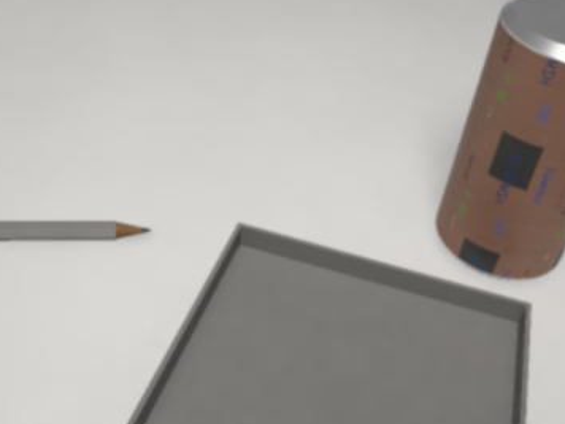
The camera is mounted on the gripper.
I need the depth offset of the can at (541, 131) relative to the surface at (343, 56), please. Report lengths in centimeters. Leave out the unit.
-21.5
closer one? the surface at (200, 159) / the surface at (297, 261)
surface at (297, 261)
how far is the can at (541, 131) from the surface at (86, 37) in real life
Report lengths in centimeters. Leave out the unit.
31.7
